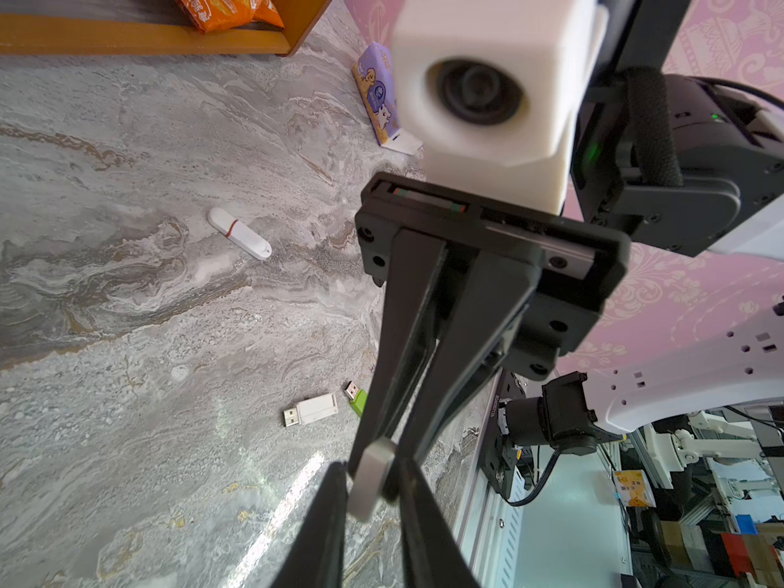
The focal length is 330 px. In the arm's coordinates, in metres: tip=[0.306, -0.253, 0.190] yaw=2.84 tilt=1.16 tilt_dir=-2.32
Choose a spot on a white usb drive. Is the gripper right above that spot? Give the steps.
White usb drive: pixel (369, 480)
Spot straight below the gripper: (374, 475)
Error right in the picture ≈ -0.002 m
Error up in the picture ≈ -0.001 m
Picture right, in the arm's axes = (cos(yaw), sin(yaw)) = (cos(2.84), sin(2.84)) = (-0.955, 0.297)
Picture up, in the arm's axes = (-sin(yaw), cos(yaw)) = (-0.297, -0.955)
Move = error right * picture right + error up * picture up = -0.002 * (-0.955, 0.297) + (-0.001) * (-0.297, -0.955) = (0.002, 0.000) m
Target = tip + move = (0.306, -0.253) + (0.002, 0.000) = (0.308, -0.253) m
Length of the move = sqrt(0.002^2 + 0.000^2) = 0.002 m
Lined up (within 0.02 m)? 0.002 < 0.02, so yes
